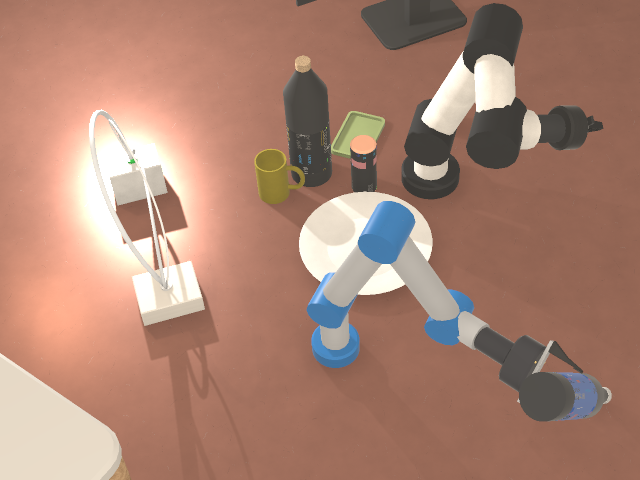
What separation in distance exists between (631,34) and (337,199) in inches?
33.89

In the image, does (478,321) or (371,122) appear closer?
(478,321)

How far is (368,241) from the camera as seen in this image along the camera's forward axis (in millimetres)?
1662

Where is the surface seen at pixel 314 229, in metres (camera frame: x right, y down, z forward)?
(-0.011, -0.021, 2.186)

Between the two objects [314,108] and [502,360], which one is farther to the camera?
[314,108]

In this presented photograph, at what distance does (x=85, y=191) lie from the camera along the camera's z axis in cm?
230.4

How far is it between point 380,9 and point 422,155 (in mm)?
615

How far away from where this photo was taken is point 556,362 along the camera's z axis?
1.974 metres

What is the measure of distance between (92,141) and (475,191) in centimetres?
79.8

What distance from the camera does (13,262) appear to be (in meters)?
2.189

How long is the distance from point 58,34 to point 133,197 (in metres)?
0.611

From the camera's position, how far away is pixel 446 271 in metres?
2.120

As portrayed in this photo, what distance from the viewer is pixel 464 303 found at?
1.909 meters

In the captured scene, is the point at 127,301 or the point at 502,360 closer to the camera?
the point at 502,360

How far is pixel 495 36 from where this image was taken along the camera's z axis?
74.46 inches

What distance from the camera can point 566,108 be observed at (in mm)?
1966

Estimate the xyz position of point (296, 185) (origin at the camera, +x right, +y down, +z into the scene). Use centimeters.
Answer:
(-4.9, -11.3, 224.3)

